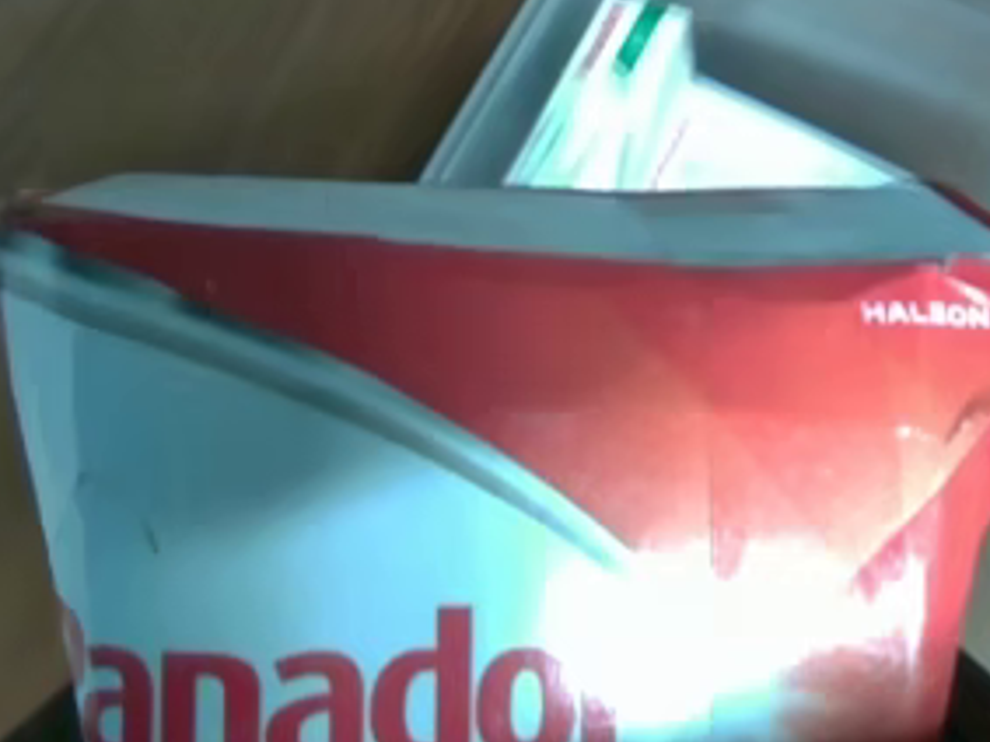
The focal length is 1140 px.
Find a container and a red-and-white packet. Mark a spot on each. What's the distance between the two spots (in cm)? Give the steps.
Container: at (858, 29), depth ≈ 28.1 cm
Red-and-white packet: at (526, 470), depth ≈ 6.7 cm
Difference in the image plane ≈ 11.2 cm
Depth difference = 28.1 - 6.7 = 21.4 cm
Distance = sqrt(difference in the image plane^2 + depth difference^2) = sqrt(11.2^2 + 21.4^2) = 24.2 cm
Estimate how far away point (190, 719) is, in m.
0.067
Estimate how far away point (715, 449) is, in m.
0.068
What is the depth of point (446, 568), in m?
0.067
